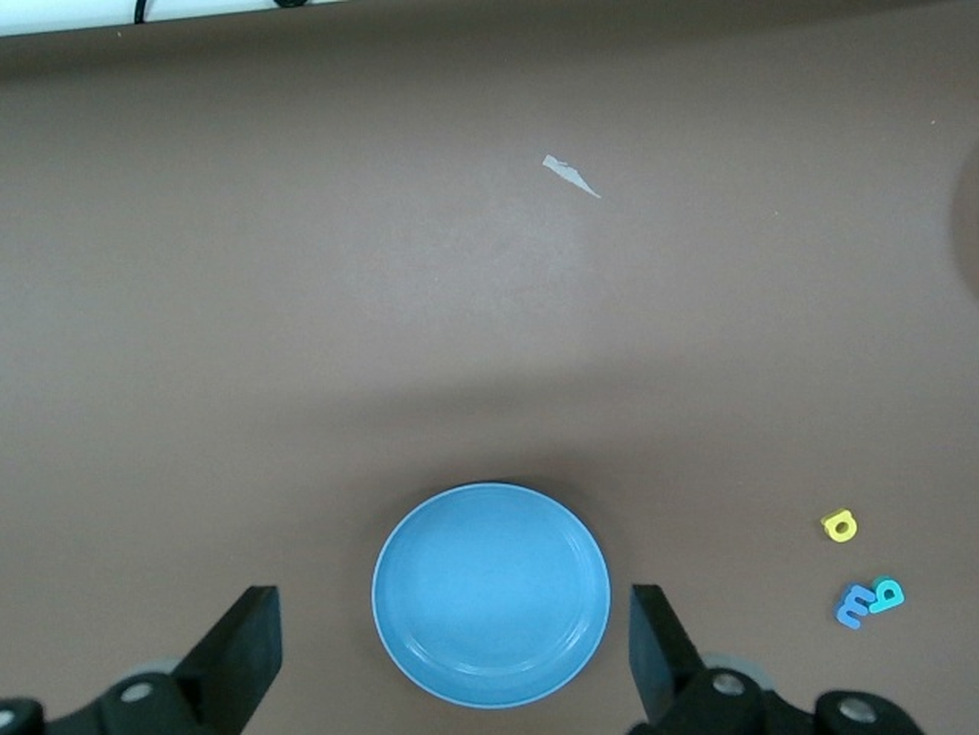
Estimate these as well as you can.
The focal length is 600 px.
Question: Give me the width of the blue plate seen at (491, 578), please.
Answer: 0.196 m.

